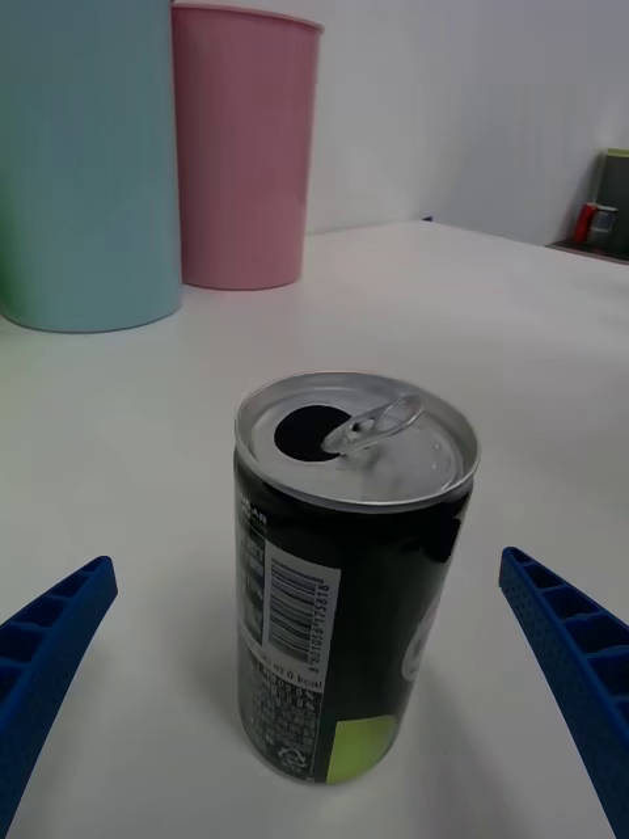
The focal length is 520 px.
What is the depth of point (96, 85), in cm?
32.0
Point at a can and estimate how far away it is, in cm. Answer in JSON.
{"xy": [351, 564], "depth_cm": 9.7}
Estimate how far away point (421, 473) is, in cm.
10.2
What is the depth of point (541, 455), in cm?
29.2
